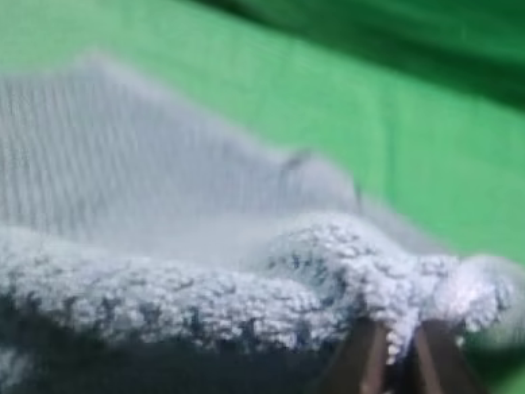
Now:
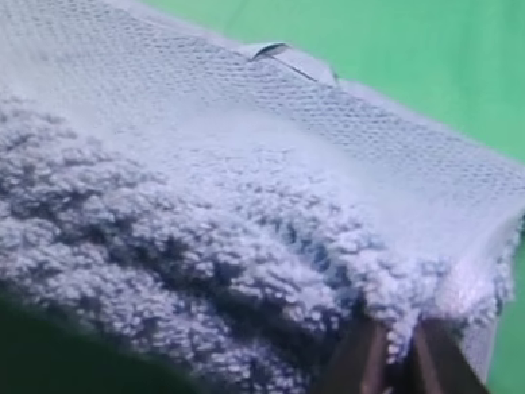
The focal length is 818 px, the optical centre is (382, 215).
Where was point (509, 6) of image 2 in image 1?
[486, 216]
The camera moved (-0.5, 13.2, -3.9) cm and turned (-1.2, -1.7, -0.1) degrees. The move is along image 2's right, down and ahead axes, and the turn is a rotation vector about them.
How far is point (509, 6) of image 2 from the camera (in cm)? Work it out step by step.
Match in image 1: (486, 216)
Lens distortion: small
Without the rotation = (486, 216) rotated by (1.2, 1.7, 0.1) degrees = (511, 199)
Disparity in y = 199 − 6 = 193 px
Pixels from centre = 199 − 215 = -16 px
Depth = (focal length × move down − pixels from centre × move ahead) / disparity = (818 × 13.2 − (-16) × (-3.9)) / 193 = (10797.6 − 62.4) / 193 = 10735.2 / 193 = 55.6 cm
